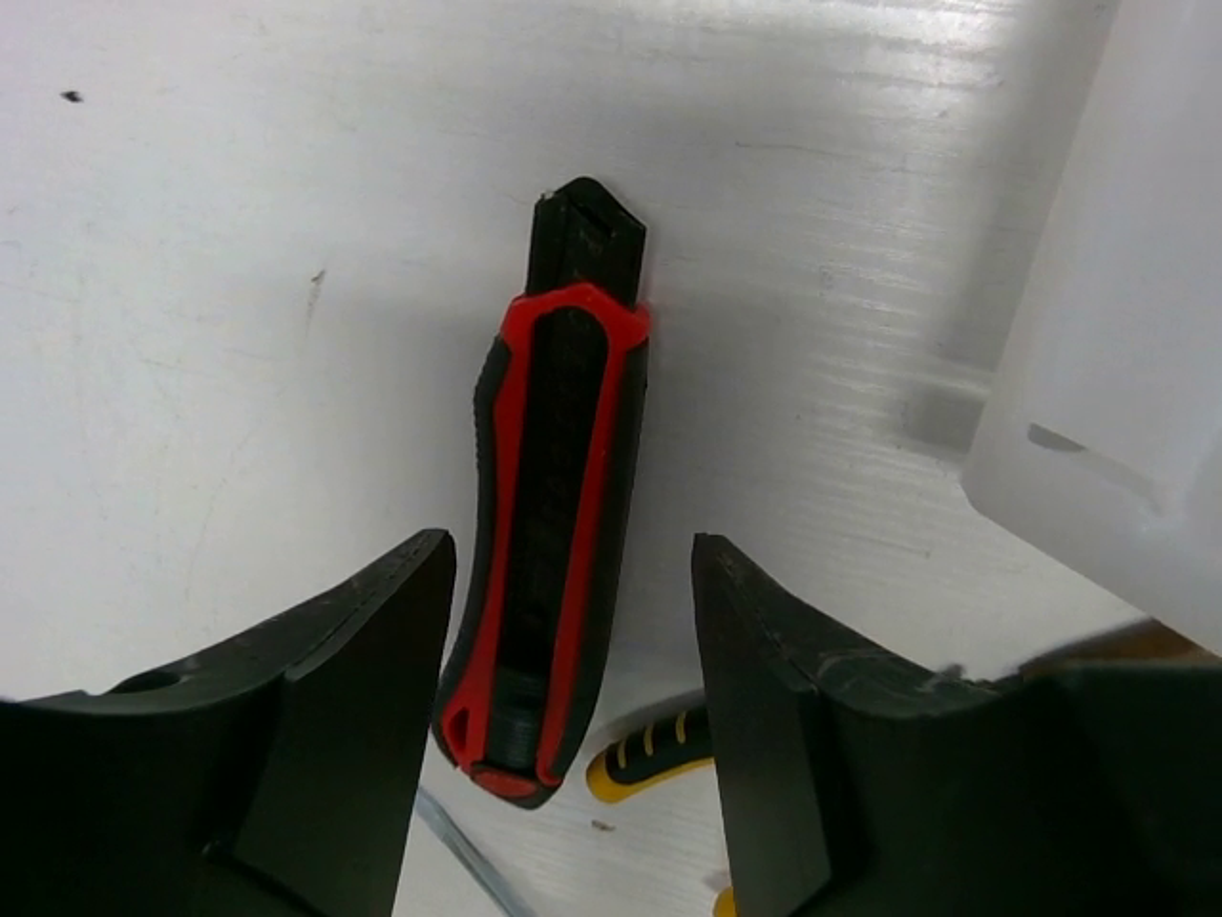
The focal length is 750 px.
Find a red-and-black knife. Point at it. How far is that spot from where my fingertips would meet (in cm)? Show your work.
Where the fingertips would meet: at (569, 550), depth ≈ 14.9 cm
Red-and-black knife: at (550, 535), depth ≈ 15.4 cm
Forward = object depth − fingertip depth = 15.4 − 14.9 = 0.5 cm
Right of the fingertips ≈ -0.4 cm
Down from the fingertips ≈ -0.2 cm
Distance = √(forward² + right² + down²) = √(0.5² + (-0.4)² + (-0.2)²) = 0.7 cm
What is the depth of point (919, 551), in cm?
15.8
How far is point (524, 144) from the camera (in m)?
0.137
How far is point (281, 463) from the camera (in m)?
0.183
